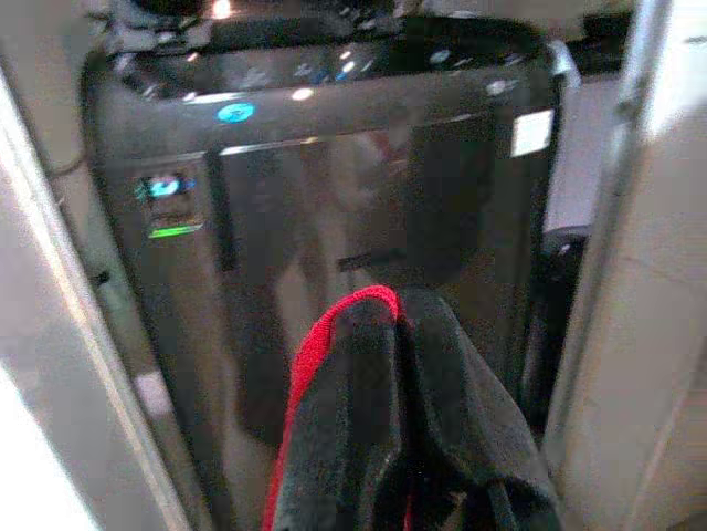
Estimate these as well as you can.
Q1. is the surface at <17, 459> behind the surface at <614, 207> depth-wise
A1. no

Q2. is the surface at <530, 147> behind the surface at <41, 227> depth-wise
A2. yes

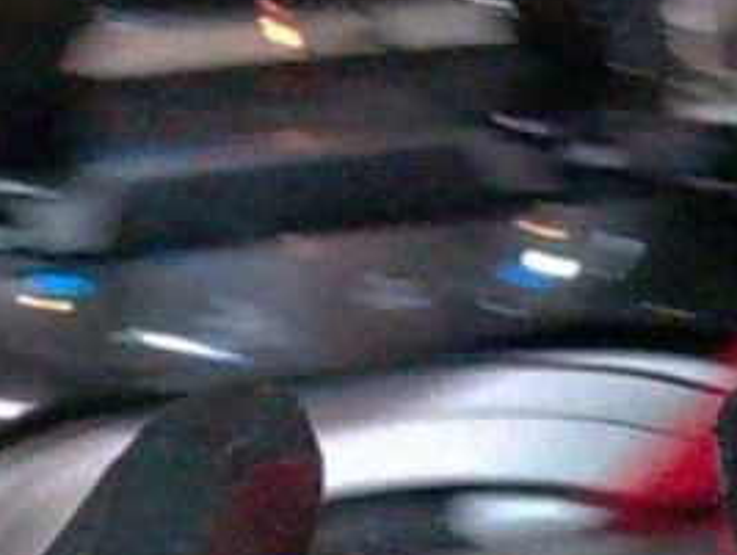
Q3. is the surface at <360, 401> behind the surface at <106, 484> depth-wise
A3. yes

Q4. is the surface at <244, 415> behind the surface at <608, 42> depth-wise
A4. no

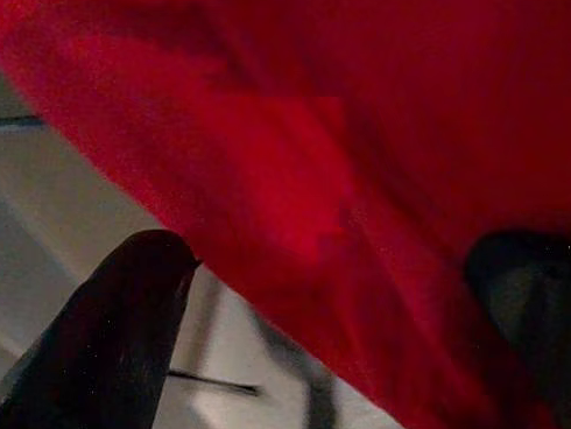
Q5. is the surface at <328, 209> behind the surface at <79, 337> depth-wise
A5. yes

